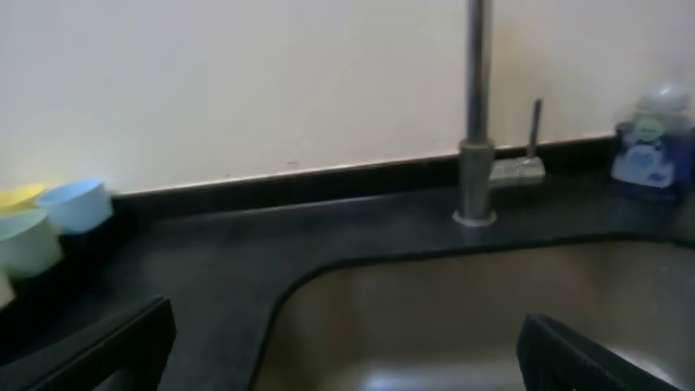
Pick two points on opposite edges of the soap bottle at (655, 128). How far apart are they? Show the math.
Actual span ≈ 13.0 cm
Opposite edges: (649, 198), (660, 85)
Apparent span = √((660 − 649)² + (198 − 85)²) = 114 px
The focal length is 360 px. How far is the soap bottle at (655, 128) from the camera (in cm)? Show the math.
Distance from the camera = focal length × actual span / apparent span = 360 × 13.0 / 114 = 41.1 cm
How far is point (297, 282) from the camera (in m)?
0.38
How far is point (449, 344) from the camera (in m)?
0.45
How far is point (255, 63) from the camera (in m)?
0.46
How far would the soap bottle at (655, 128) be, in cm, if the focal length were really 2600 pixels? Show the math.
Distance from the camera = focal length × actual span / apparent span = 2600 × 13.0 / 114 = 296.5 cm
